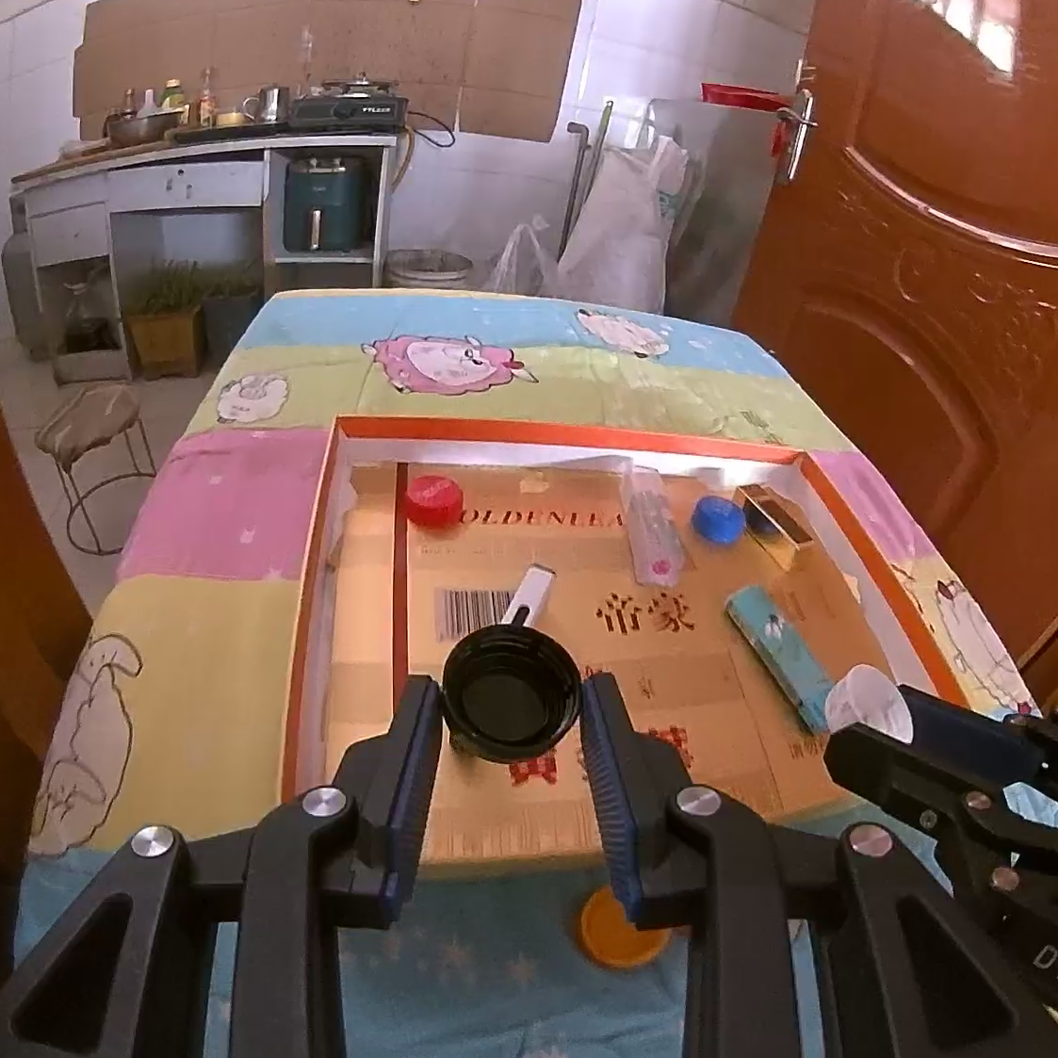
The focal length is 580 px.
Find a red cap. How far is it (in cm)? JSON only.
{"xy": [432, 501], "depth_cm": 28.4}
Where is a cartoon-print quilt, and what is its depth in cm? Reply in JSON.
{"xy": [166, 731], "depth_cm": 18.3}
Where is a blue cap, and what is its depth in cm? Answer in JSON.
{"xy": [715, 518], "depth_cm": 30.9}
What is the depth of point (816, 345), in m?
0.81
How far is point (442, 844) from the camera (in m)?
0.18
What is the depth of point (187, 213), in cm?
141.6
